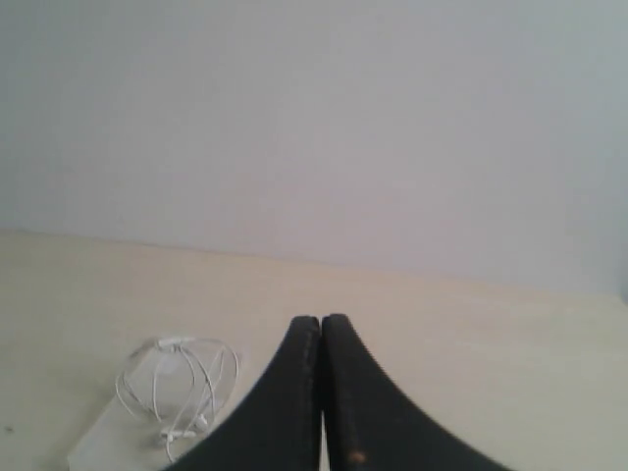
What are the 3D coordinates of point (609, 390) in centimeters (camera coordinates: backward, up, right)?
(-56.3, -20.0, 34.3)

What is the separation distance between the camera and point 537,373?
1.900 ft

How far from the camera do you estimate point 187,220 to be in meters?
0.776

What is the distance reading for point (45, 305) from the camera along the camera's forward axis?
2.075ft

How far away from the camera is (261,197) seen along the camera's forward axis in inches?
29.25

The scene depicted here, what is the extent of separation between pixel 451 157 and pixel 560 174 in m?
0.149

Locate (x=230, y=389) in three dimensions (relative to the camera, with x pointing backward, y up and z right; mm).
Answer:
(-520, -185, -88)

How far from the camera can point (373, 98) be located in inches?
25.86

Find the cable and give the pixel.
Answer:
(176, 389)

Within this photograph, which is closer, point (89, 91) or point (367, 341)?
point (367, 341)

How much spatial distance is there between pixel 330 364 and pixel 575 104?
0.657 metres

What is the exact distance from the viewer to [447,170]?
0.689 meters

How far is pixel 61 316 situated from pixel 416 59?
55.8cm

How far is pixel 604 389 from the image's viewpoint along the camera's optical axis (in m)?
0.564

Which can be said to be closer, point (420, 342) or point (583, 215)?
point (420, 342)

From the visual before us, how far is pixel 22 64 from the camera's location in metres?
0.693

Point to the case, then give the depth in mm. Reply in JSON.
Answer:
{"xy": [98, 446], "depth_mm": 439}

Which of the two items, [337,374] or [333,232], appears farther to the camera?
[333,232]

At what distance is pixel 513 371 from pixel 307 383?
22.39 inches
